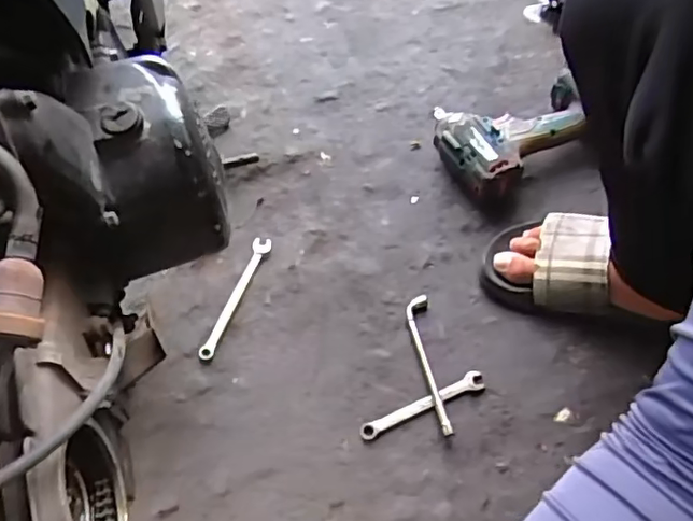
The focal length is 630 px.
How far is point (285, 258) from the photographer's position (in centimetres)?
74.7

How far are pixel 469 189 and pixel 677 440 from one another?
46.7 centimetres

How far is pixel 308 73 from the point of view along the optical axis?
0.89 metres

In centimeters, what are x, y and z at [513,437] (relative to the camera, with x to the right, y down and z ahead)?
(16.9, 17.9, 63.5)

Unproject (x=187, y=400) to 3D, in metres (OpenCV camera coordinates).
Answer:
(-0.167, 0.148, 0.661)

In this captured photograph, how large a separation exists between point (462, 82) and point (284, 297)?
391mm

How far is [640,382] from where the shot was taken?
65.9 centimetres

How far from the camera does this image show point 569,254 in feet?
2.17

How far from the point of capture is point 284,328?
27.55 inches

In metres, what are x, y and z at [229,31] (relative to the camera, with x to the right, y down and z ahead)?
(-0.175, -0.342, 0.942)

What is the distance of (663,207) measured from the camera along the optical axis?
1.888 feet

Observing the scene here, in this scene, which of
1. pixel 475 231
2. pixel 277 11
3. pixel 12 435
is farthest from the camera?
pixel 277 11

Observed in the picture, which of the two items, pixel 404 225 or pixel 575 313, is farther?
pixel 404 225

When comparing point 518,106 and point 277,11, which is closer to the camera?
point 518,106

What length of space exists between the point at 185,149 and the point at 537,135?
50.5cm

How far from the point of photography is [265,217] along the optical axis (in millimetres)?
778

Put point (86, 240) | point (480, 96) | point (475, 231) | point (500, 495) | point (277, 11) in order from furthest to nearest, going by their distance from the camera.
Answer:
point (277, 11) → point (480, 96) → point (475, 231) → point (500, 495) → point (86, 240)

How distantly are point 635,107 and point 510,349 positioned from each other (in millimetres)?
389

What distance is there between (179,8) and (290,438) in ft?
2.25

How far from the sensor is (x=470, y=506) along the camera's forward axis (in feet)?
2.00

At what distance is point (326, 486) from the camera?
61.8cm

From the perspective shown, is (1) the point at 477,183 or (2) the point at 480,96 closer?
(1) the point at 477,183

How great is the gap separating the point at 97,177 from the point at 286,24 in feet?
2.19
